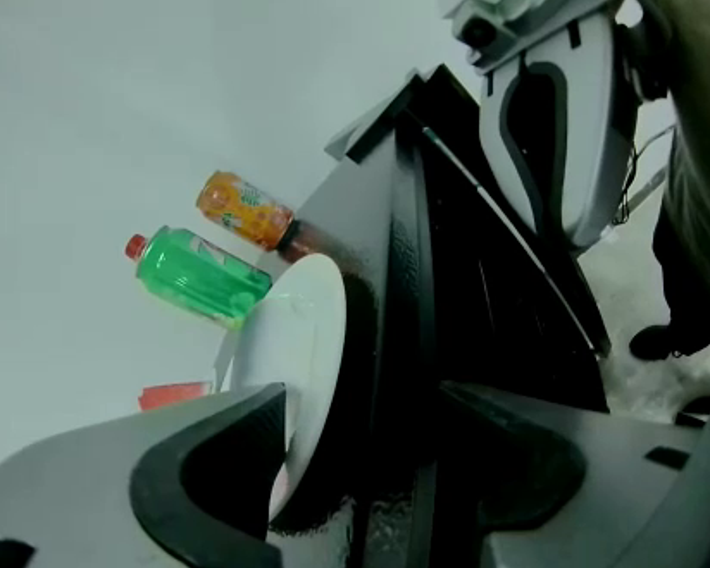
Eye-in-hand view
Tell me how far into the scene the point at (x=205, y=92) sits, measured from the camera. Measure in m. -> 0.436 meters
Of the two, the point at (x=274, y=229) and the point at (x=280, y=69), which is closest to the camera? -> the point at (x=274, y=229)
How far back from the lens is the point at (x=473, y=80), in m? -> 0.452 meters
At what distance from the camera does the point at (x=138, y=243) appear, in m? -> 0.245 meters
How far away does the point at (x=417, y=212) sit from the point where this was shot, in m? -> 0.147 meters
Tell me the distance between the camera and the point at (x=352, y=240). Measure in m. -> 0.153 meters
